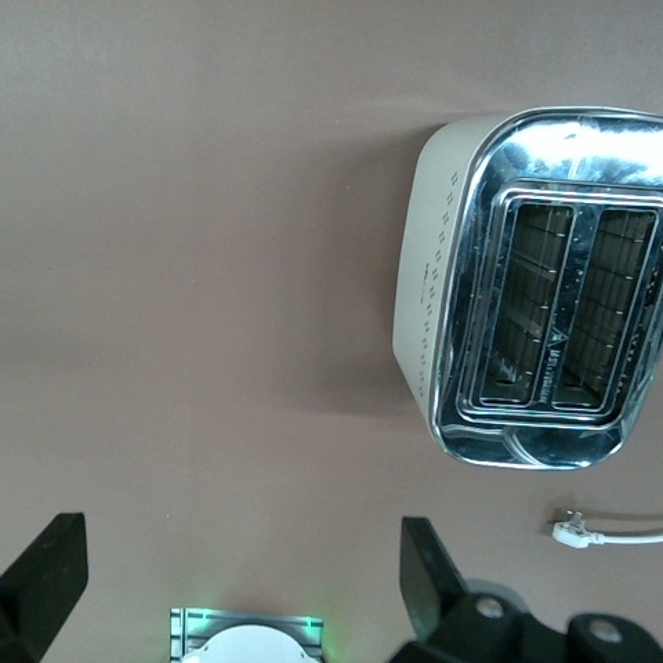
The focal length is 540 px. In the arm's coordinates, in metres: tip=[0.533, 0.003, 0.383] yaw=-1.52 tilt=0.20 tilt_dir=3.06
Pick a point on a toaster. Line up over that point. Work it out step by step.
Toaster: pixel (554, 217)
Going straight down, the gripper lands at: (278, 273)
Offset right in the picture ≈ 0.183 m
Offset up in the picture ≈ 0.071 m
Picture right, in the arm's axes = (cos(yaw), sin(yaw)) = (cos(-1.52), sin(-1.52)) = (0.051, -0.999)
Picture up, in the arm's axes = (-sin(yaw), cos(yaw)) = (0.999, 0.051)
Move = offset right × picture right + offset up × picture up = 0.183 × (0.051, -0.999) + 0.071 × (0.999, 0.051) = (0.080, -0.179) m
Goal = tip + move = (0.533, 0.003) + (0.080, -0.179) = (0.613, -0.176) m
Length of the move = √(0.080² + (-0.179)²) = 0.196 m
Lined up before moving (within 0.02 m)? 0.196 ≥ 0.02, so no
